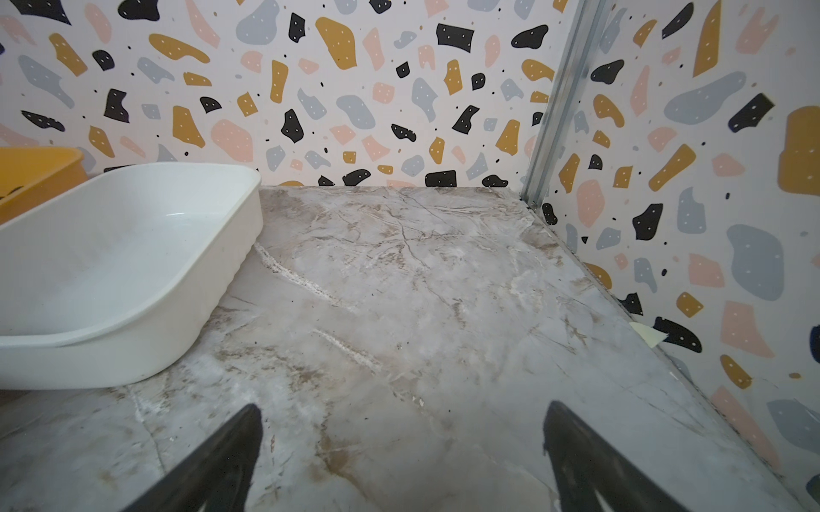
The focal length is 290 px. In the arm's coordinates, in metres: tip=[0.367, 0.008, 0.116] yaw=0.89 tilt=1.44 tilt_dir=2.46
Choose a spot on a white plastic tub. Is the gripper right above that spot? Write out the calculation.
White plastic tub: at (121, 260)
Spot straight below the gripper: below the picture
Offset right in the picture ≈ -0.279 m
Offset up in the picture ≈ 0.191 m
Picture right, in the arm's axes = (cos(yaw), sin(yaw)) = (cos(0.89), sin(0.89)) = (0.629, 0.777)
Picture up, in the arm's axes = (-sin(yaw), cos(yaw)) = (-0.777, 0.629)
Move = offset right × picture right + offset up × picture up = -0.279 × (0.629, 0.777) + 0.191 × (-0.777, 0.629) = (-0.324, -0.097) m
Target = tip + move = (0.367, 0.008) + (-0.324, -0.097) = (0.043, -0.089) m
Distance to move = √((-0.324)² + (-0.097)²) = 0.338 m
Lined up (within 0.02 m)? 0.338 ≥ 0.02, so no
